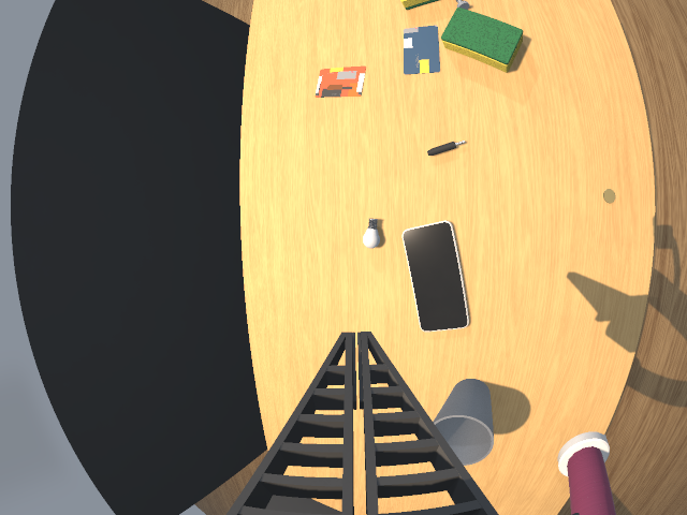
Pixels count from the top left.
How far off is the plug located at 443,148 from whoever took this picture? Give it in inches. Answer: 13.7 inches
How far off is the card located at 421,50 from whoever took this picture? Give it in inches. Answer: 13.6 inches
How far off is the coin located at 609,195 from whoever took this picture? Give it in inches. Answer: 10.0 inches
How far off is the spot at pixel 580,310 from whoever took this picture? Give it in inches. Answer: 11.5 inches
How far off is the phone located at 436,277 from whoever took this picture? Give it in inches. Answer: 14.9 inches
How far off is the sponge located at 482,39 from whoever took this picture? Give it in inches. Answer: 10.9 inches
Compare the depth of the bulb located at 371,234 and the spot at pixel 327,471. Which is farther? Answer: The spot at pixel 327,471
